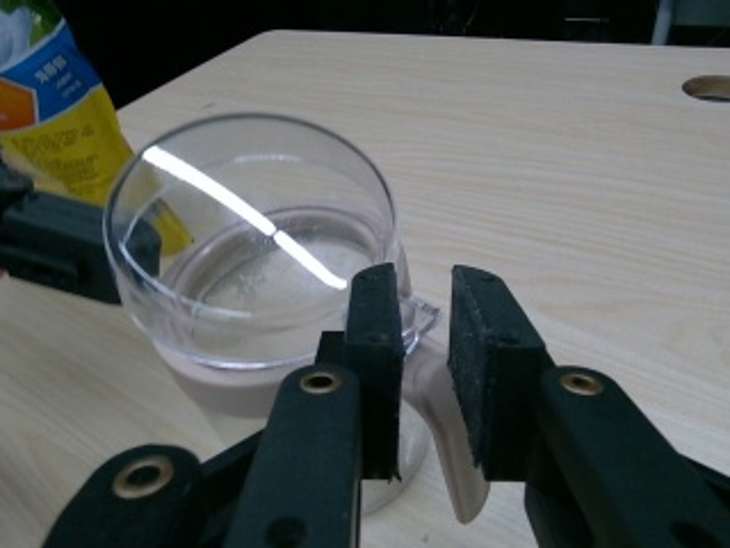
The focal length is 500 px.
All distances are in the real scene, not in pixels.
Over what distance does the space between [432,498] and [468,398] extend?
121 mm

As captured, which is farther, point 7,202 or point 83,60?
point 83,60

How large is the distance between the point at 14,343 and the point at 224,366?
0.25 meters

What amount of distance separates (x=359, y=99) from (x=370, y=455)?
1.428ft

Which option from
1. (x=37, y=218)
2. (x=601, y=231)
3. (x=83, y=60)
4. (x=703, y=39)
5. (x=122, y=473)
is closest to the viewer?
(x=122, y=473)

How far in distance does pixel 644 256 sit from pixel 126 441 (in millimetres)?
274

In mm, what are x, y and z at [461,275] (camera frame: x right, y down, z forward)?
(20, 0, 102)

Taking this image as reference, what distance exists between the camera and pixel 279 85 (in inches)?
20.65

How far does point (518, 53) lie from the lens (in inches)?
19.19

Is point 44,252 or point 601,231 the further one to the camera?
point 601,231

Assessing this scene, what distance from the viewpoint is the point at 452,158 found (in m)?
0.36

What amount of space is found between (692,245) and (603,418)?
248 millimetres

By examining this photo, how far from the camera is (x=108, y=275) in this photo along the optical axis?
142 millimetres

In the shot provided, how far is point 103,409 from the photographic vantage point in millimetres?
247

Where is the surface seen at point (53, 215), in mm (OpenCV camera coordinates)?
(-87, -16, 141)

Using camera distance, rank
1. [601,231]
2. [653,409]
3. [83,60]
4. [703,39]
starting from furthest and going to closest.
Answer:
[703,39] → [601,231] → [83,60] → [653,409]

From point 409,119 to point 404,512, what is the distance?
32.2 cm

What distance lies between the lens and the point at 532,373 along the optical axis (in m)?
0.07

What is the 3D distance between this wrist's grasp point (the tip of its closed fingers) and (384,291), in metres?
0.02

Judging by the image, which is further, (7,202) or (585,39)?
(585,39)

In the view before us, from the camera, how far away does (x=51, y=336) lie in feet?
0.96

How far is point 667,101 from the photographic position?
373 mm

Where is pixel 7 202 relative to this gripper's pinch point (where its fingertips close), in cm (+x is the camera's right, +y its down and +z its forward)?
(-11.6, -2.7, 3.4)

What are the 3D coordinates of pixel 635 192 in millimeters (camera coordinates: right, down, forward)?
(167, -50, 299)

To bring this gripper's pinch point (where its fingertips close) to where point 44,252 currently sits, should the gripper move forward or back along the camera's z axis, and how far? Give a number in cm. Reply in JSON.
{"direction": "forward", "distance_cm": 2.8}

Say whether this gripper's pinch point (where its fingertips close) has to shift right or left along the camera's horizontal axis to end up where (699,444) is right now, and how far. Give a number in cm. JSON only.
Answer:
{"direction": "right", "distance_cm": 11.5}

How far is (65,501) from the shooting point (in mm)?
213
